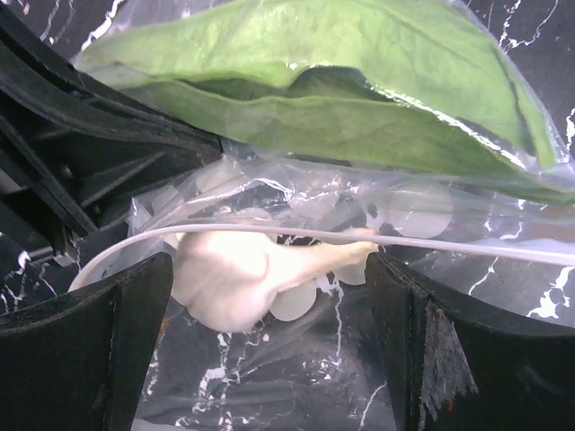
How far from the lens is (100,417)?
0.090 meters

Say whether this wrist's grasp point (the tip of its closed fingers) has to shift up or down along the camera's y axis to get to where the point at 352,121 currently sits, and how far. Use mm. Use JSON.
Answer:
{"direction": "up", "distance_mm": 57}

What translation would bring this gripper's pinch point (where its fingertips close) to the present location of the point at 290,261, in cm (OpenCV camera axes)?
(0.9, 0.5, 2.9)

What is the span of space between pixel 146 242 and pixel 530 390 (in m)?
0.184

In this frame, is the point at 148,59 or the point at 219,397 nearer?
the point at 148,59

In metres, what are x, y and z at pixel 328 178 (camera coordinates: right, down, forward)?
(0.021, -0.022, 0.188)

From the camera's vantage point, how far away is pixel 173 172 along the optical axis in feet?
0.646

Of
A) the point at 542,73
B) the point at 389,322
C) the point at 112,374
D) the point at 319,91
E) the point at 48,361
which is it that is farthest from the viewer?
the point at 542,73

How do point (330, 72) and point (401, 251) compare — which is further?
point (401, 251)

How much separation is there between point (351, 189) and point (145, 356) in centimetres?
12.2

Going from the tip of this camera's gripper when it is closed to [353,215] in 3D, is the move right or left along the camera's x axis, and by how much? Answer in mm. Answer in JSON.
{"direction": "right", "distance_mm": 43}

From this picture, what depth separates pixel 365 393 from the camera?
18.7 cm

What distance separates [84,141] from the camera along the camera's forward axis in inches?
6.05

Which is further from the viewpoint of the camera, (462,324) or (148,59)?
(148,59)

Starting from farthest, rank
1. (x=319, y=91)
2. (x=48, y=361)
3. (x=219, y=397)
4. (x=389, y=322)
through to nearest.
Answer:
(x=219, y=397) > (x=319, y=91) > (x=389, y=322) > (x=48, y=361)

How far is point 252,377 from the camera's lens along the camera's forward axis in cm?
20.5

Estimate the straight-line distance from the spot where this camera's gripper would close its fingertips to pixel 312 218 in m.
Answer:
0.052

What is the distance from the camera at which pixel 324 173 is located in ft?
0.618

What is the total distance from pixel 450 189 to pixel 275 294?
0.333ft

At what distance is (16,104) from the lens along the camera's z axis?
12.8 centimetres

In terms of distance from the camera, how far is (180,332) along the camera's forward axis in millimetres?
219

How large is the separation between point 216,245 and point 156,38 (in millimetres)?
105

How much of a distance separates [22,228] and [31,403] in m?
0.111

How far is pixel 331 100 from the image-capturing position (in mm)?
141

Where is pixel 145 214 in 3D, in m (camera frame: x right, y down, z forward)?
(-0.078, -0.003, 0.192)

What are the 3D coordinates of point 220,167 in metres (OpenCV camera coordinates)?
(-0.039, -0.030, 0.205)

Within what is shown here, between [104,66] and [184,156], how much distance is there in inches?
2.44
